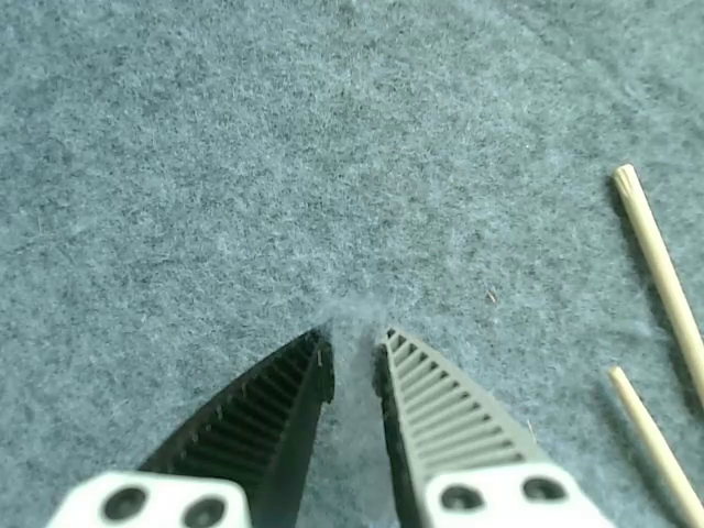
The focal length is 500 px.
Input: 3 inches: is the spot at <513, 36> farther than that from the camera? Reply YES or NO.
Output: YES
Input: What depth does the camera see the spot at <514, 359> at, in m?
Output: 0.149 meters
